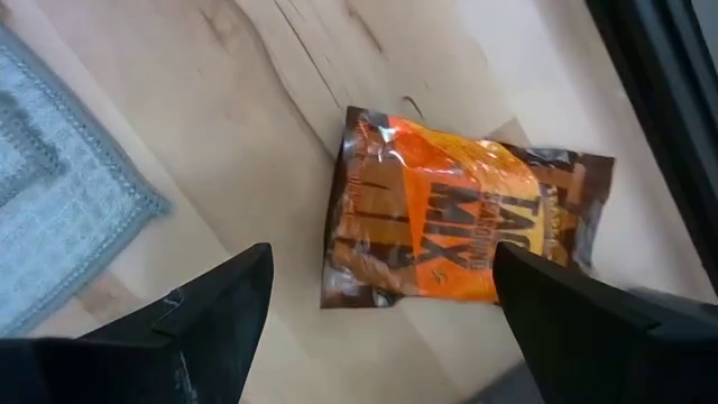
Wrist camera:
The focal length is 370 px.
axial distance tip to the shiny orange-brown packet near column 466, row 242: 3.4 cm
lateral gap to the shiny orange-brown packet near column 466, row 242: right 3.2 cm
